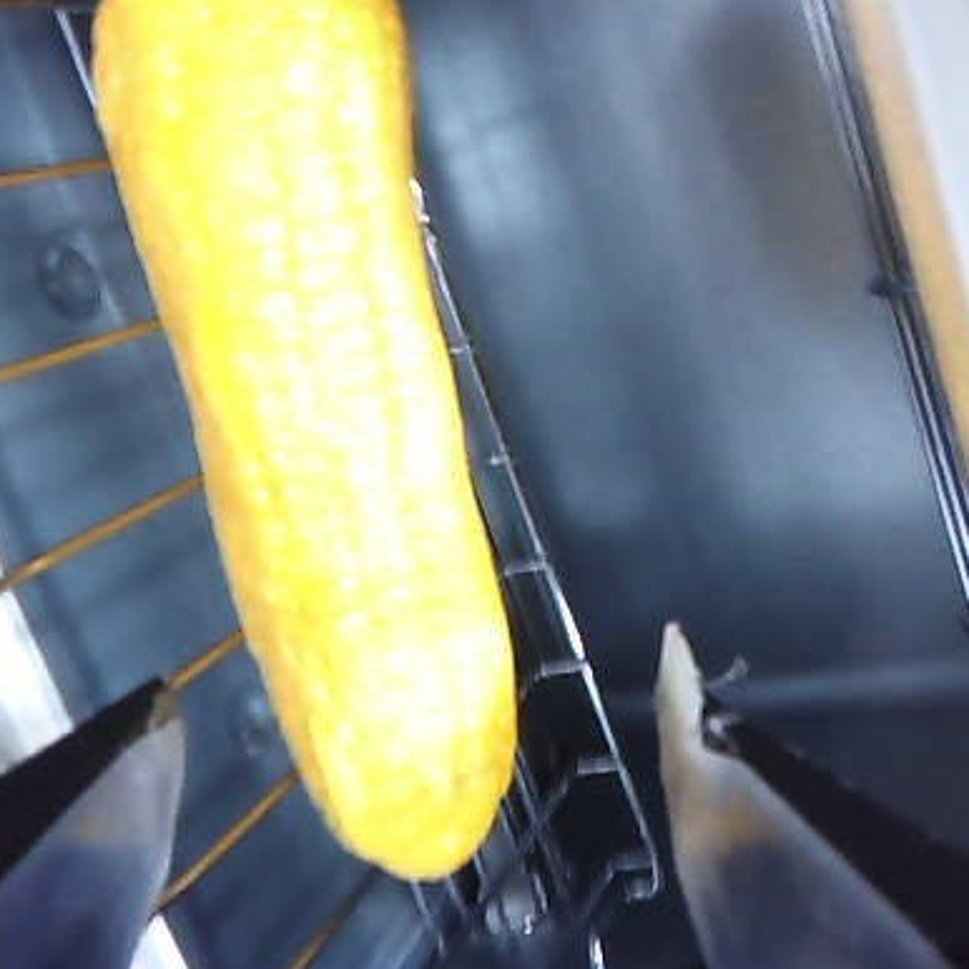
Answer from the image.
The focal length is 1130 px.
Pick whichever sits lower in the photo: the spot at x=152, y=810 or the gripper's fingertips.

the spot at x=152, y=810

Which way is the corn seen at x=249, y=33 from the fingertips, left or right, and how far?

0.7 inches left

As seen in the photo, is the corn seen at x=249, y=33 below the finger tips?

no

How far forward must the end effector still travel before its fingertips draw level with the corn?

about 0.5 inches

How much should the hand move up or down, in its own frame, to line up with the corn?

2.9 inches up

